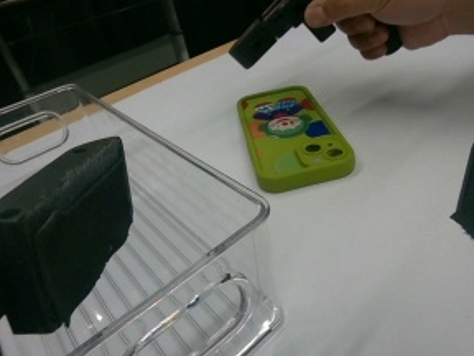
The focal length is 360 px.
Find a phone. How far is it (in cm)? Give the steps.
Location: (293, 139)
Endpoints: (249, 149), (335, 125)
Size in pixels = sqrt((335 - 249)^2 + (149 - 125)^2) = 89 px
Real size ≈ 7.5 cm
Depth = focal length * real size / size in pixels = 360 * 7.5 / 89 = 30.3 cm
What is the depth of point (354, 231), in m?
0.221
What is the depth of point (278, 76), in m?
0.447
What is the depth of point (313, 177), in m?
0.261
